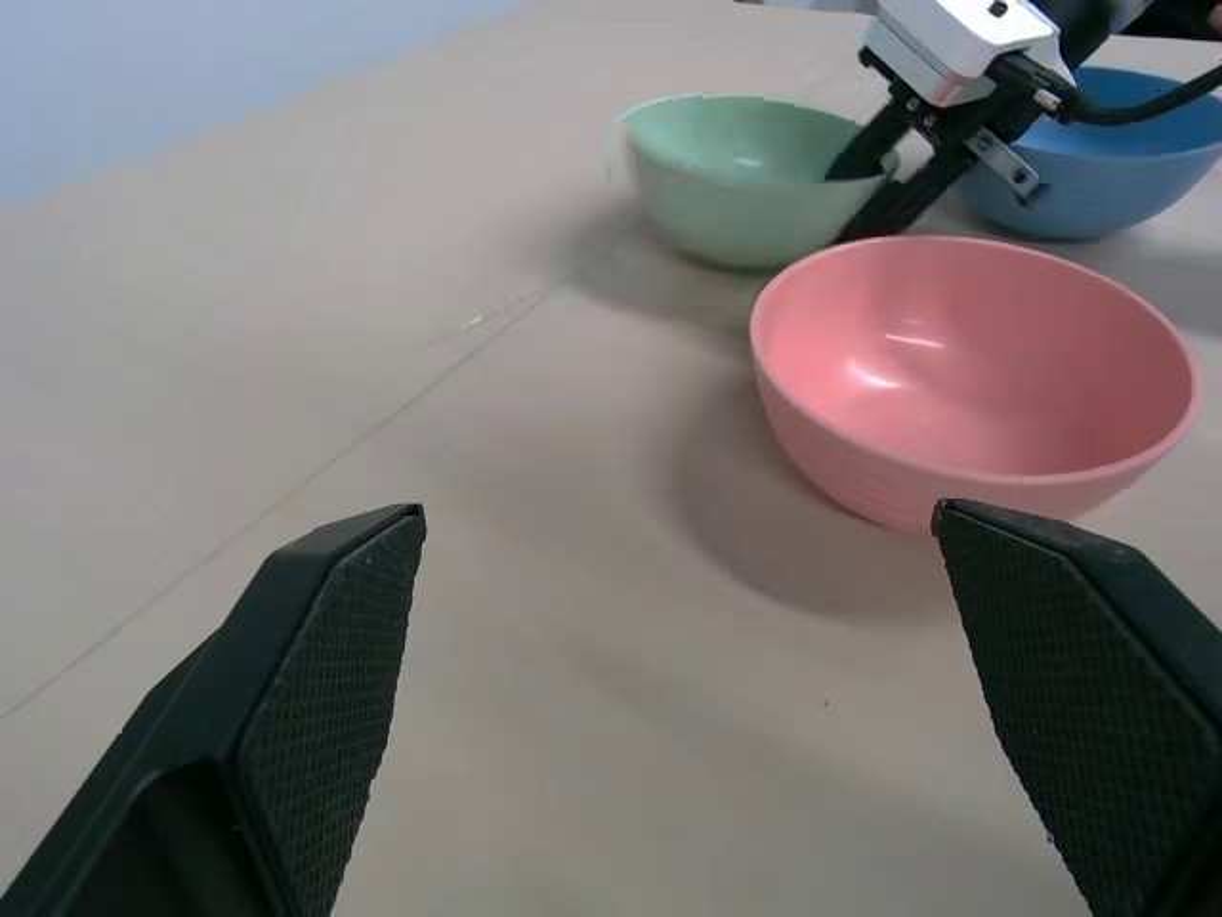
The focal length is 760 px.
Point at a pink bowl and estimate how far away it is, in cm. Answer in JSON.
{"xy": [930, 367], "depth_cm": 29.6}
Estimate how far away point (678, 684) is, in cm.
21.2
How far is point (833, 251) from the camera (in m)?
0.284
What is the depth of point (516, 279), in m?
0.376
